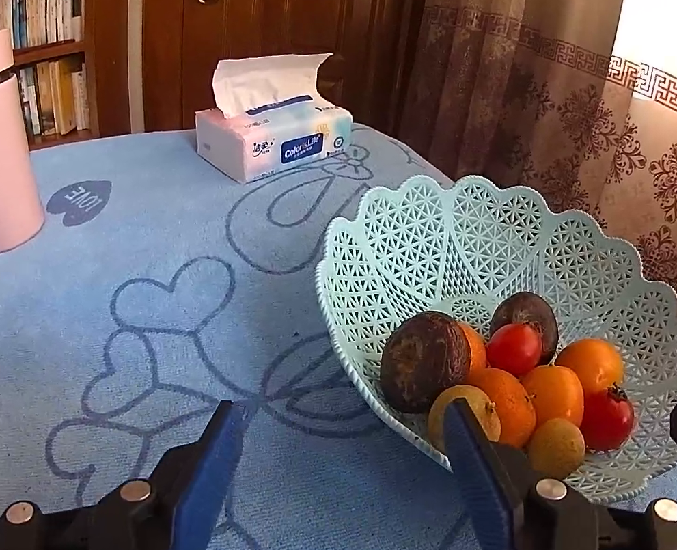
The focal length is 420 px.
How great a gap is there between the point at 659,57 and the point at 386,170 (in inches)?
18.03

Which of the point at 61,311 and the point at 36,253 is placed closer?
the point at 61,311

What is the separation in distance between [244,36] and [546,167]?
0.871 meters

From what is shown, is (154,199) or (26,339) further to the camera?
(154,199)

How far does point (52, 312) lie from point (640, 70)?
722 millimetres

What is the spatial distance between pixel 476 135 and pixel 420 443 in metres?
0.832

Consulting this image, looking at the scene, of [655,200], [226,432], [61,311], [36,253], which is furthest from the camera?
[655,200]

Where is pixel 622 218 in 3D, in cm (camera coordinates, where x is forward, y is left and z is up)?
(53.4, -43.4, 9.2)

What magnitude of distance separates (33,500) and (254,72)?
1.173 feet

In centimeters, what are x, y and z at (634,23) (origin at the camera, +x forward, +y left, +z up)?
(45.6, -46.8, 41.2)

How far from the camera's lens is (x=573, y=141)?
75.4cm

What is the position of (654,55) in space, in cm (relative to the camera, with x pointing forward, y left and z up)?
(40.8, -44.5, 32.2)

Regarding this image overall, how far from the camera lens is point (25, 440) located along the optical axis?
0.143 meters

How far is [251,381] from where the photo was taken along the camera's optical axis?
191mm

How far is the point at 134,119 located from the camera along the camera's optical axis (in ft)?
3.682

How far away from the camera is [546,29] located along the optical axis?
0.679 m

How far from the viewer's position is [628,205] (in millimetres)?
520

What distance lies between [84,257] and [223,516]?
0.644 ft

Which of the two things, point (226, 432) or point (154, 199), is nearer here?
point (226, 432)

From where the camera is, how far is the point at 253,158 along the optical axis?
33.7cm

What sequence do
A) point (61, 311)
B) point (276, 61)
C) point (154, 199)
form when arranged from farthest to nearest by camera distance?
point (276, 61)
point (154, 199)
point (61, 311)

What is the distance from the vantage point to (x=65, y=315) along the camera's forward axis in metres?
0.205

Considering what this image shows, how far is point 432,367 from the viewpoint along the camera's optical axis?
14.9cm
